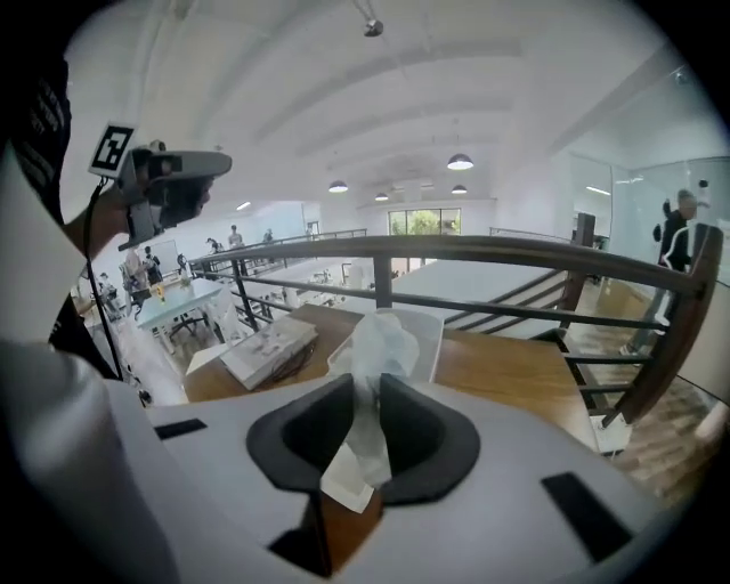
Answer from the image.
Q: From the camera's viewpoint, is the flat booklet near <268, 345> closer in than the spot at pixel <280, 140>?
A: Yes.
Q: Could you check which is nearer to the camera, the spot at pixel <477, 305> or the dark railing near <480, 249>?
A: The dark railing near <480, 249>.
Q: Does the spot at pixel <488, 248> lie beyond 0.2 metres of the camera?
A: Yes.
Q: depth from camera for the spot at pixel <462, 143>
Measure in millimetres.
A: Approx. 3661 millimetres.
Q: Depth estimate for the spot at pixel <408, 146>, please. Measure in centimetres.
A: Approx. 417.2 centimetres.
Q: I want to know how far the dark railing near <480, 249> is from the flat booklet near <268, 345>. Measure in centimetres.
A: Approx. 68.8 centimetres.
